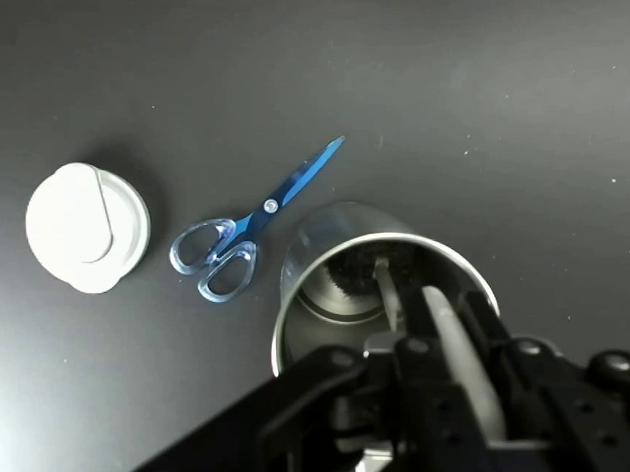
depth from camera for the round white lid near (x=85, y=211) 39.3 centimeters.
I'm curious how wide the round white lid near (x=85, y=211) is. 8.8 centimeters.
